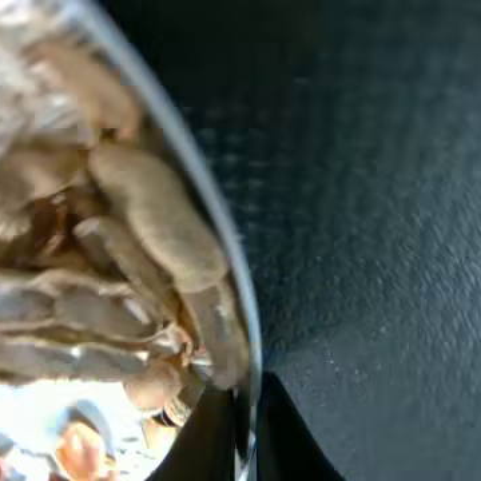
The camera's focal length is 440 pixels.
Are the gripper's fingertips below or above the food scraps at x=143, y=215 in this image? below
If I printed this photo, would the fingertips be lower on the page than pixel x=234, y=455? no
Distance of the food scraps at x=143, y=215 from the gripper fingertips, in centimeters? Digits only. 4.5
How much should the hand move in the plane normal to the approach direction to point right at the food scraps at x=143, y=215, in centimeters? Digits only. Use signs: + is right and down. (-1.9, -4.1)
